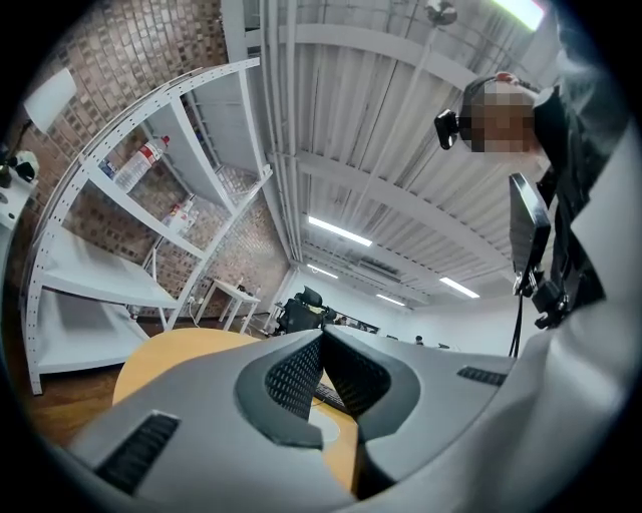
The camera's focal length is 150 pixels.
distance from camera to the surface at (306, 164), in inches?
72.5 inches

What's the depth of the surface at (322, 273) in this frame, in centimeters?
480.2 centimeters

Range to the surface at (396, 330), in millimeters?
4331 millimeters

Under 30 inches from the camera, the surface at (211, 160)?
No

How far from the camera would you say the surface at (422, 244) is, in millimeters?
2704 millimeters

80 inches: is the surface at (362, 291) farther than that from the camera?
Yes

